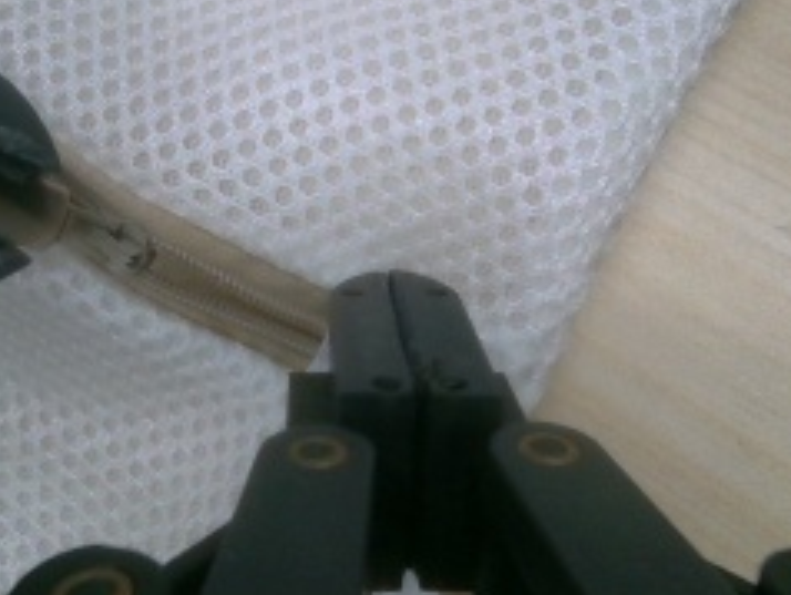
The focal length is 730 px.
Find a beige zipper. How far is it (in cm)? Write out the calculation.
Pixel: (157, 254)
Edge pixels: (120, 281), (153, 208)
Size in pixels = sqrt((153 - 120)**2 + (281 - 208)**2) = 80 px
Actual size ~ 1.3 cm
Distance from the camera = focal length * actual size / size in pixels = 730 * 1.3 / 80 = 11.9 cm
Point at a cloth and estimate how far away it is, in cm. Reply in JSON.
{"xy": [373, 71], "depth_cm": 11.3}
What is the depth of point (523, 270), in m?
0.105
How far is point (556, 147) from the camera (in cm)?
10.5
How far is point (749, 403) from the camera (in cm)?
10.3
